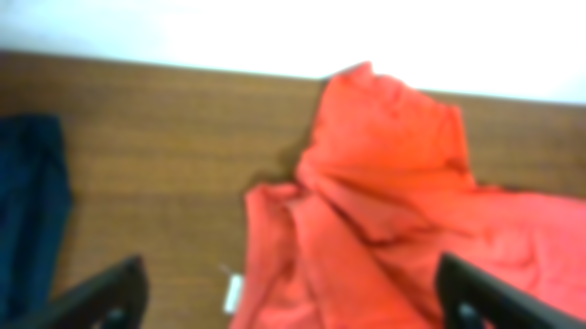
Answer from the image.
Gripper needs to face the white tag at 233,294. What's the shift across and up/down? 5.6 cm left, 15.5 cm down
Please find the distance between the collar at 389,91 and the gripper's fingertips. 32.2 cm
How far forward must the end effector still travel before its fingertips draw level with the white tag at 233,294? 12.1 cm
